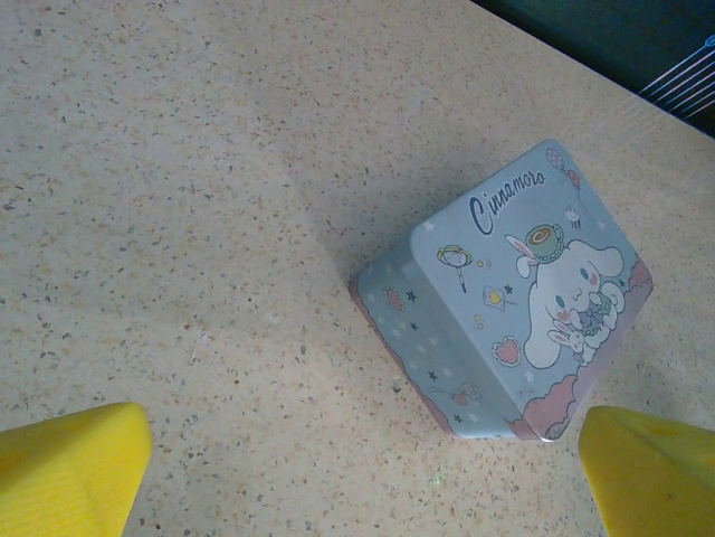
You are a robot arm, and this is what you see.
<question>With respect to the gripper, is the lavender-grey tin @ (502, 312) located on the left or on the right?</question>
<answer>Right.</answer>
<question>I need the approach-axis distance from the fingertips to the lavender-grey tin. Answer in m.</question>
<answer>About 0.125 m.</answer>
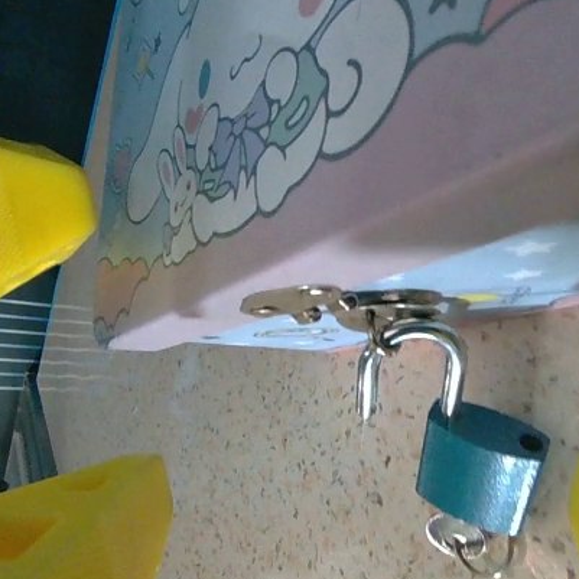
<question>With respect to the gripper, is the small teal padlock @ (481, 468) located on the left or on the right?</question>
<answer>Right.</answer>
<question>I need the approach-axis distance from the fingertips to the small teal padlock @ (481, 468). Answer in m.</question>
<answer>About 0.014 m.</answer>
